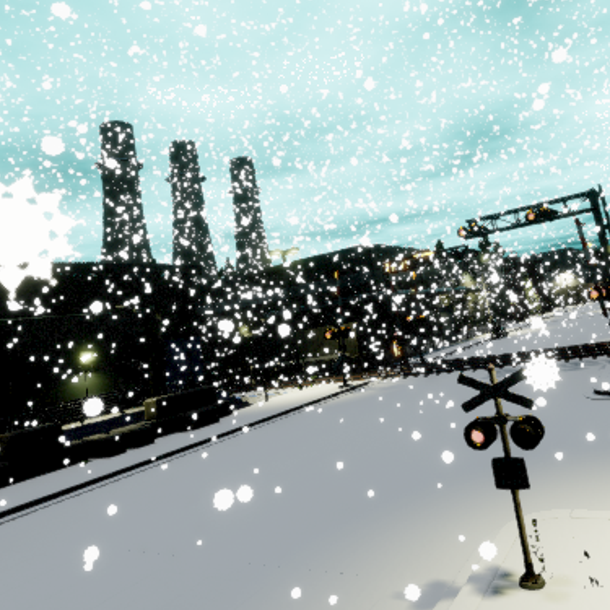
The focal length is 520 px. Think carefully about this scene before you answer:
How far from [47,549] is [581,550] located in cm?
1222

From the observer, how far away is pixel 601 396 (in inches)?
749

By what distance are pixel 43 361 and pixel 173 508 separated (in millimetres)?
13717

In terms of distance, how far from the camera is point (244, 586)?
993 cm

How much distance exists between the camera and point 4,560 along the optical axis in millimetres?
14132

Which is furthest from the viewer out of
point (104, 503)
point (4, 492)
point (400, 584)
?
point (4, 492)

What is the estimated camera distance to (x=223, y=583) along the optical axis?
10245 mm

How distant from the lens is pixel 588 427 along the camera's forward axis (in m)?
15.5

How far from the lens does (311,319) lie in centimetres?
5094

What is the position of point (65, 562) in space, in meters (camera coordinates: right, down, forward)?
(-5.12, 5.50, 13.11)

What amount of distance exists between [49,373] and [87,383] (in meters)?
1.94

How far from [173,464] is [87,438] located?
5.67 metres

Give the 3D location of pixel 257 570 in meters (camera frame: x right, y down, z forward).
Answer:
(-0.76, 4.75, 10.48)

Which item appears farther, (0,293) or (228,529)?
(0,293)

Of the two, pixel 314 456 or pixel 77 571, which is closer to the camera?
pixel 77 571

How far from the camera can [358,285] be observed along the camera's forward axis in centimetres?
4759

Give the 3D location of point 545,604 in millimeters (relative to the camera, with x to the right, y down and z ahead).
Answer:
(3110, 3751, 6858)

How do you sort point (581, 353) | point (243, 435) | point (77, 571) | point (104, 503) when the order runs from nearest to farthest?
point (77, 571) < point (104, 503) < point (243, 435) < point (581, 353)

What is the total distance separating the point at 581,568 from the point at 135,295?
3685cm

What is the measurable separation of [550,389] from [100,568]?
721 inches

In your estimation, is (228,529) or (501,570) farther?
(228,529)

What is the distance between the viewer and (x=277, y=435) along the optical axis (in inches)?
935

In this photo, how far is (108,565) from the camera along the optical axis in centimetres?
1236
